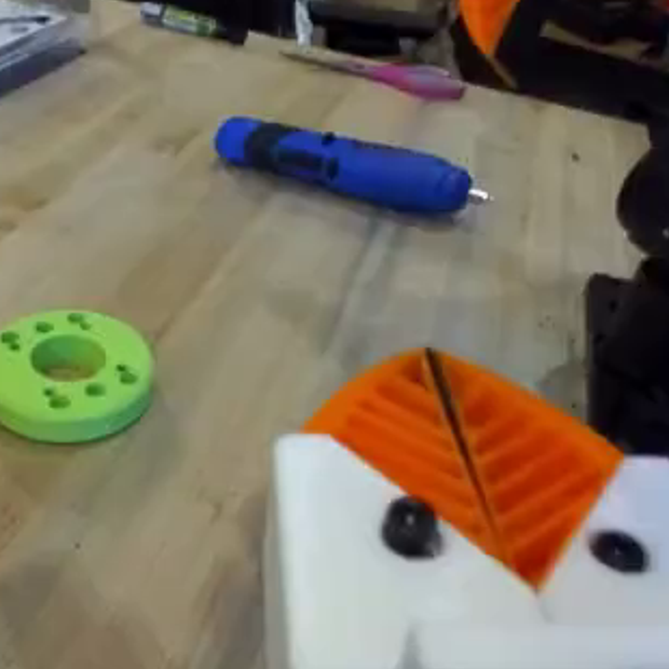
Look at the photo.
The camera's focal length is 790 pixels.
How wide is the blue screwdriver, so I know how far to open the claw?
0.046 m
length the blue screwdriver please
0.227 m
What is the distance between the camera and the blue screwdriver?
0.612 m
